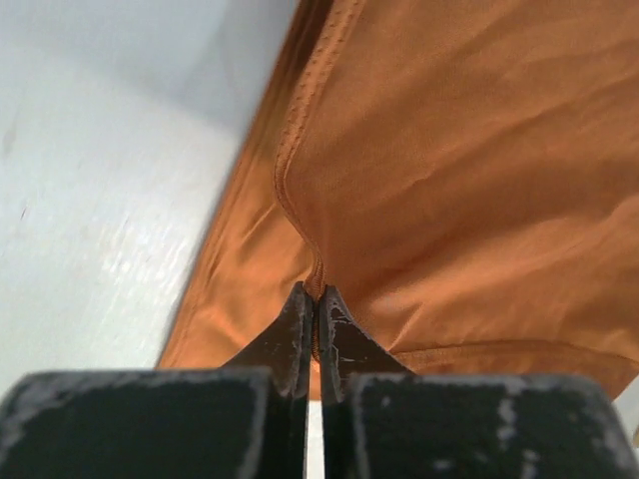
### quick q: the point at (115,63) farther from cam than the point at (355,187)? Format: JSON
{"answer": false}

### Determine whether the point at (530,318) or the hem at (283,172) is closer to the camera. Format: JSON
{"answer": "hem at (283,172)"}

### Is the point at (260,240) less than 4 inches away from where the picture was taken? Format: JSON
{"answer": false}

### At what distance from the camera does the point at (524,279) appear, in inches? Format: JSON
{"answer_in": 10.0}

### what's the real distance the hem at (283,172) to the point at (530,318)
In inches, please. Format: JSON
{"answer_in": 7.7}

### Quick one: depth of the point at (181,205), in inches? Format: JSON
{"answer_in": 6.6}

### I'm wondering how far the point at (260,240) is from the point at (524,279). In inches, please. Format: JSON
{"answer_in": 6.5}

